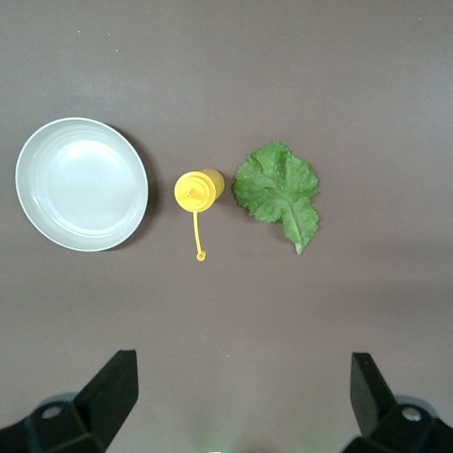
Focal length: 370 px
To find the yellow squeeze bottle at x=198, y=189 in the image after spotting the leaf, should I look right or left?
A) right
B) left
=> B
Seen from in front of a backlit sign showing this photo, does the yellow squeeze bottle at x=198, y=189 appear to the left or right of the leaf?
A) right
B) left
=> B
